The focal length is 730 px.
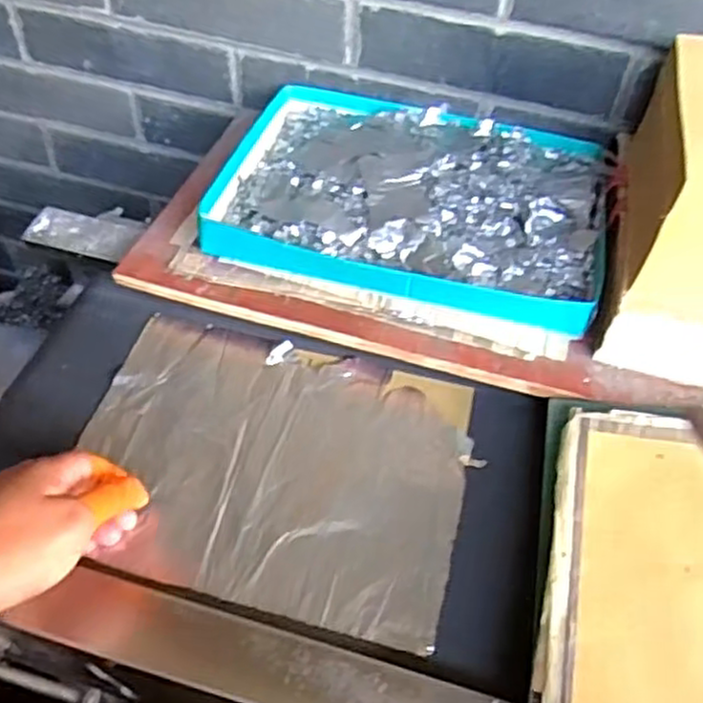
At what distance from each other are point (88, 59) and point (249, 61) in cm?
17.9

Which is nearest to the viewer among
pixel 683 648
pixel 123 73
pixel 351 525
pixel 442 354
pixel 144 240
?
pixel 683 648

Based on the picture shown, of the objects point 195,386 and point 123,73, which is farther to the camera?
point 123,73

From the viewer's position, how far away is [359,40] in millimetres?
646

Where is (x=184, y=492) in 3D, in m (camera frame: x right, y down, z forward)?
(-0.106, 0.090, 0.468)

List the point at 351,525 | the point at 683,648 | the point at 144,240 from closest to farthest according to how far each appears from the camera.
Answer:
the point at 683,648
the point at 351,525
the point at 144,240

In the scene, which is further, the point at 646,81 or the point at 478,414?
the point at 646,81

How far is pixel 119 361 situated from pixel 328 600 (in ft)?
0.756

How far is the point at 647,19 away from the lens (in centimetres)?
56.4

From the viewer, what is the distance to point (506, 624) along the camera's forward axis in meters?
0.420

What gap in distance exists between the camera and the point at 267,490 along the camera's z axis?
0.470 metres

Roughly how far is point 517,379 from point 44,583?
12.45 inches

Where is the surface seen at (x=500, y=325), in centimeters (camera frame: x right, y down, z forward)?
(10.8, -1.9, 52.9)

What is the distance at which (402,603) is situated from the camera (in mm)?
428

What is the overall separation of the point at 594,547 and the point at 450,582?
0.285ft

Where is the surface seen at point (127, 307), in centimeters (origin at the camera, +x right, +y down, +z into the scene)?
(-17.3, -3.4, 56.9)

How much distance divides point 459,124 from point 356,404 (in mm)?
300

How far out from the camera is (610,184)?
0.593m

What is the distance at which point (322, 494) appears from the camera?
47.1cm

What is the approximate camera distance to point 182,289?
1.793ft

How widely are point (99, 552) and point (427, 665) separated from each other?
203mm

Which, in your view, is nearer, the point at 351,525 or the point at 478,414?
the point at 351,525

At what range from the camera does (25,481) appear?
372 mm
